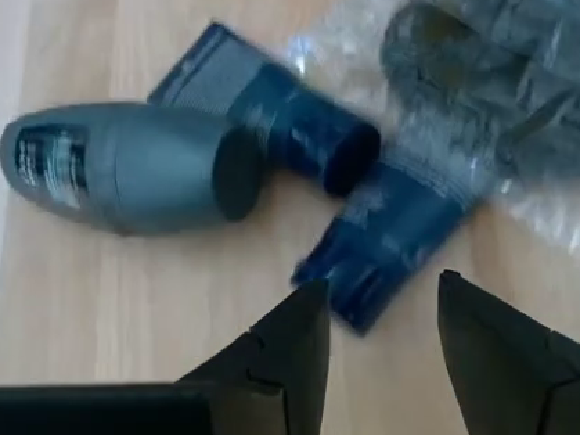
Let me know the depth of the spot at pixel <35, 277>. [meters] 0.19 m
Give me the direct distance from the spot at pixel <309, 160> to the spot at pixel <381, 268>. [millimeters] 41 mm
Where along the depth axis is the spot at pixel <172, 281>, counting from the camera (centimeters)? 17 cm
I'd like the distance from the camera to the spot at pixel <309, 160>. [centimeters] 14 cm
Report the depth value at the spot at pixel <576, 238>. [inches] 5 in
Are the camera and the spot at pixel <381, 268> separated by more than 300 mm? no
